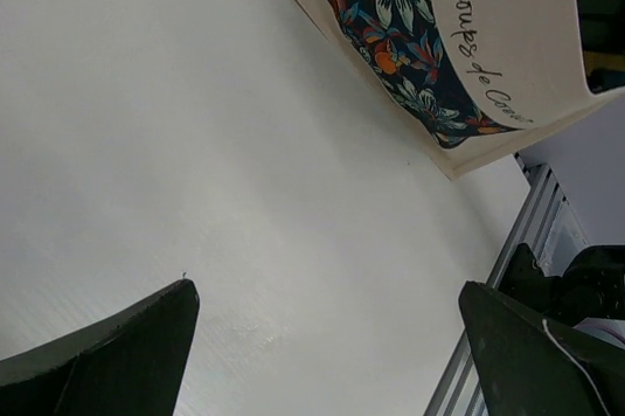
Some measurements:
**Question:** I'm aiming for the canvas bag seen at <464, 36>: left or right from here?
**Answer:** right

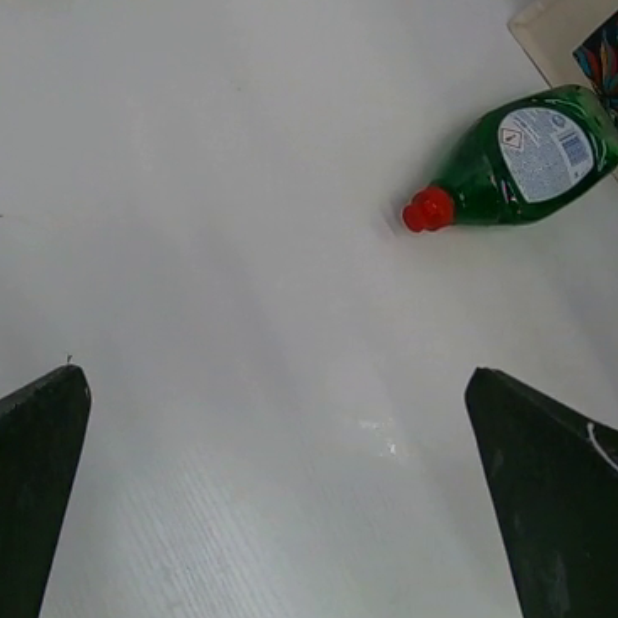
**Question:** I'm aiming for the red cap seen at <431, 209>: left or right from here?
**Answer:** right

